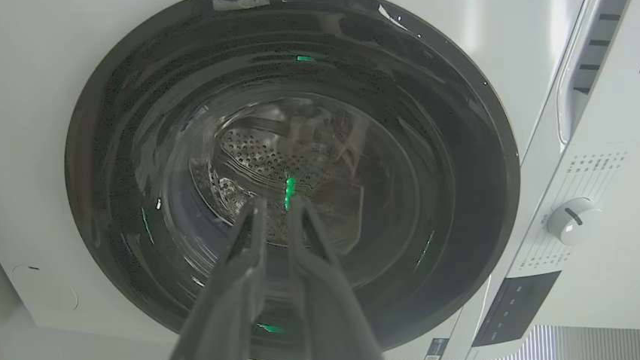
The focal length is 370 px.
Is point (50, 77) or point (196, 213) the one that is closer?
point (50, 77)

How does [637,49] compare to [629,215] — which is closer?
[637,49]

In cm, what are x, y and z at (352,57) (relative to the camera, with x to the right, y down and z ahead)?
(2.8, -10.7, 32.7)

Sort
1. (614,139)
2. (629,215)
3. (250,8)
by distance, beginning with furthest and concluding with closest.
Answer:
(629,215) > (614,139) > (250,8)

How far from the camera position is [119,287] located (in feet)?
1.484

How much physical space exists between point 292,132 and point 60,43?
0.851 ft

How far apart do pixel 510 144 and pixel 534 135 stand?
2.40 inches

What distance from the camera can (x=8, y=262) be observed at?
0.510 meters

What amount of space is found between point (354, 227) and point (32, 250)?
1.523ft

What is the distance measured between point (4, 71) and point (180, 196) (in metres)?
0.234

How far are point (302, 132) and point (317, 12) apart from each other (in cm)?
15.3

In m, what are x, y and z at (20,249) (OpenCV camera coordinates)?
(-0.437, 0.102, 0.494)

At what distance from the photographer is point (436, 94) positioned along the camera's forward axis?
340 millimetres

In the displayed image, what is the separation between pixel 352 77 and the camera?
1.116 ft

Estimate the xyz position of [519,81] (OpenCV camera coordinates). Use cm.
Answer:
(19.4, -9.6, 37.7)

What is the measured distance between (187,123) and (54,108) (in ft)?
0.506

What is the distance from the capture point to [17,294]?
56.1 cm

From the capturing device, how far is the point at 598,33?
361 mm

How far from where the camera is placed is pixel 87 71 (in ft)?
1.189

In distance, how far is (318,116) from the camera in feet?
1.362

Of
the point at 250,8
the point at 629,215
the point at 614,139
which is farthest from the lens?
the point at 629,215

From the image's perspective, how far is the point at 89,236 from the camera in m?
0.417

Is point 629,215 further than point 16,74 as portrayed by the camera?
Yes
